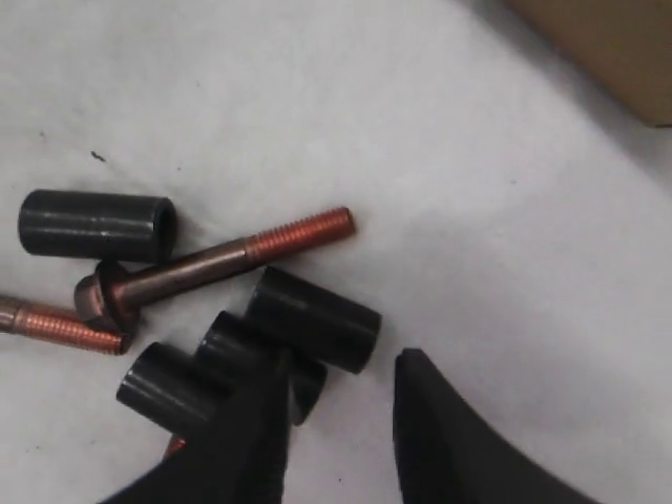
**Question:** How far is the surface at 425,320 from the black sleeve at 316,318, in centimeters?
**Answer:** ~3.2 centimeters

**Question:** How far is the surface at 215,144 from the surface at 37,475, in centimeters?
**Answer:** ~11.4 centimeters

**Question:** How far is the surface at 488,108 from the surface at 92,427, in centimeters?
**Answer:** ~14.1 centimeters

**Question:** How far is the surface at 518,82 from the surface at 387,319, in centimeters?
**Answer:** ~7.0 centimeters

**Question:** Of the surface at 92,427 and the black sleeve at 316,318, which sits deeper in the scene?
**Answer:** the surface at 92,427

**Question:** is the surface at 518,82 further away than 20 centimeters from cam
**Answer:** no

